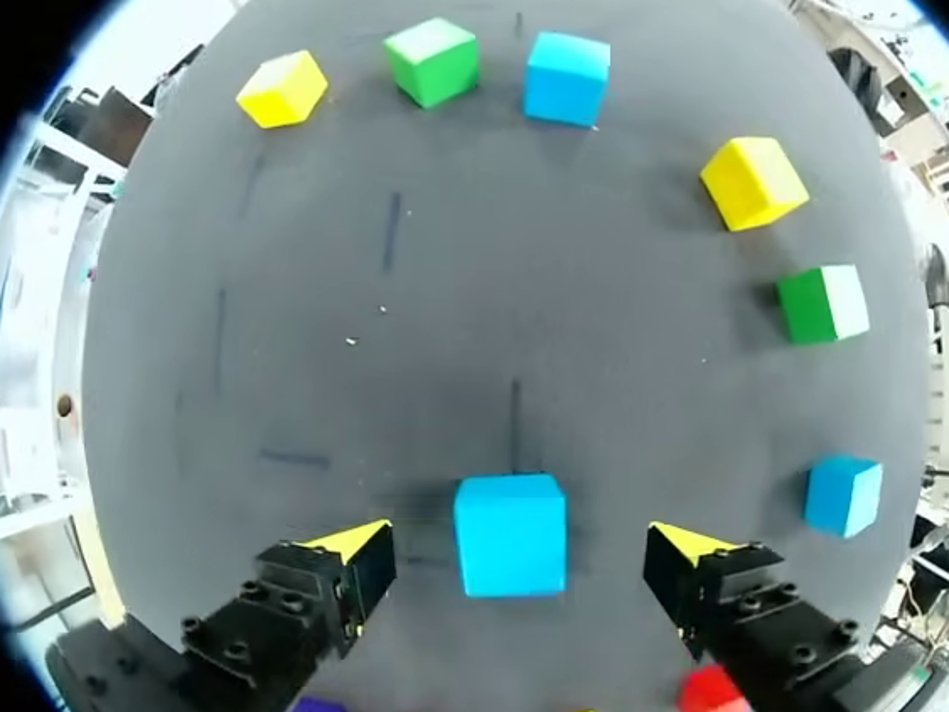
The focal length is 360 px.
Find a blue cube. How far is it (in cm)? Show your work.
Position in the image: (509, 534)
Opposite edges: (455, 535), (567, 535)
Size in pixels = 567 - 455 = 112 px
True size ≈ 3.0 cm
Depth = focal length · true size / size in pixels = 360 · 3.0 / 112 = 9.6 cm
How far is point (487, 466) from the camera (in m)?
0.12
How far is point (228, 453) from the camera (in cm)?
11.6
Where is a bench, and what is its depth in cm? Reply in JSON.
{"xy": [469, 289], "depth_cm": 11.8}
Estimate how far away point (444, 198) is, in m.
0.12
